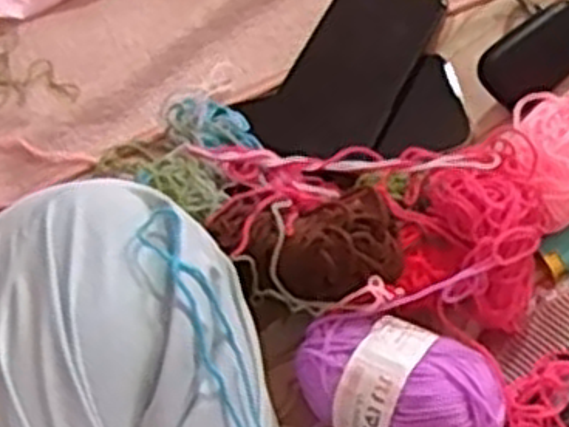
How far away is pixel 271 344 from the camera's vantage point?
1.904 ft

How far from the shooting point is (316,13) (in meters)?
0.684

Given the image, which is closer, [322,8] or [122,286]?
[122,286]

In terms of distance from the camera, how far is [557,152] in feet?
1.821

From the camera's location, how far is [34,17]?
28.29 inches

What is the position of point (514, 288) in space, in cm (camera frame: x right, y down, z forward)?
(12.6, 4.1, 53.0)

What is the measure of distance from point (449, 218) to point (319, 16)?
8.22 inches

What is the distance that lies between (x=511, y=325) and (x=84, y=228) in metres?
0.233

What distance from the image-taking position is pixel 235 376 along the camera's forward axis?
0.473m

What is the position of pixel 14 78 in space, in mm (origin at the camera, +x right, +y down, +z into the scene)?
(-178, -91, 691)

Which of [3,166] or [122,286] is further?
[3,166]

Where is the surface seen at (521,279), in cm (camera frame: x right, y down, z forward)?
(13.0, 3.6, 52.8)

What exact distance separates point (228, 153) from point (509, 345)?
20.7 centimetres

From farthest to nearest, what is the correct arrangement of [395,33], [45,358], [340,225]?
1. [395,33]
2. [340,225]
3. [45,358]

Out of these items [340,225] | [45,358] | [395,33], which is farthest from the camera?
[395,33]

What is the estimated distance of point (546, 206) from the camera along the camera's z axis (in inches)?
21.71

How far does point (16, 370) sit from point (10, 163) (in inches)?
9.81

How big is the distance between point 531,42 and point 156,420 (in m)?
0.333

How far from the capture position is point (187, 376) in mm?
454

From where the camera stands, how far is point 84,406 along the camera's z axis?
44.1cm

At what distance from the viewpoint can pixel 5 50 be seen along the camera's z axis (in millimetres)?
704

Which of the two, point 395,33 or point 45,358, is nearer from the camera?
point 45,358

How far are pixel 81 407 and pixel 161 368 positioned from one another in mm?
37
